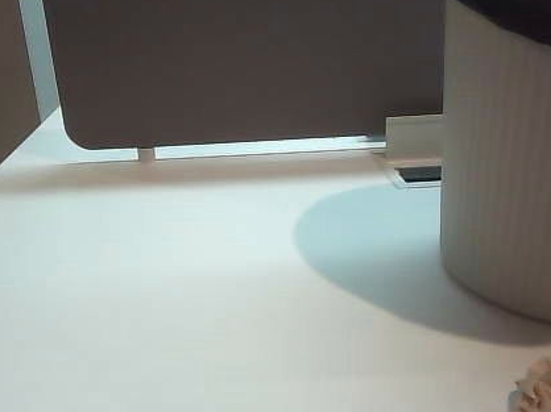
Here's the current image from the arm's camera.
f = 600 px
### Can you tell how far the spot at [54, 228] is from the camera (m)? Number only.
0.611

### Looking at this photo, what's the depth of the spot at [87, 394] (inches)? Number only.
14.7

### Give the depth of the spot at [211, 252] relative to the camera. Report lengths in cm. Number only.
55.3

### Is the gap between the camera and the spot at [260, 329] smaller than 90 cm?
yes

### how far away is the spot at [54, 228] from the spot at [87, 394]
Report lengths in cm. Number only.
28.0

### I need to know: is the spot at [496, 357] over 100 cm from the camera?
no

